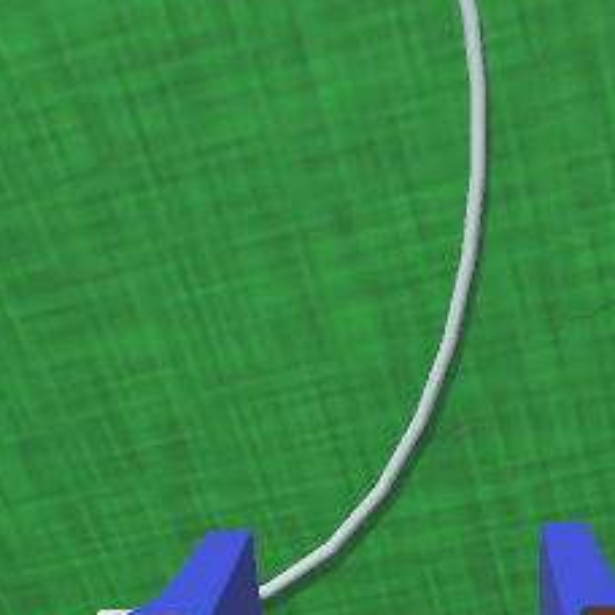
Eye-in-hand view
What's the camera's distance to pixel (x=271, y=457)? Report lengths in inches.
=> 6.5
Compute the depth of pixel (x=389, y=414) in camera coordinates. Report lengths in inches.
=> 6.1
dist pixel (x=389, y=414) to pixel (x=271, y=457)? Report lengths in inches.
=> 1.2
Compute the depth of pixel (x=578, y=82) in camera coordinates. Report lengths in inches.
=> 5.1
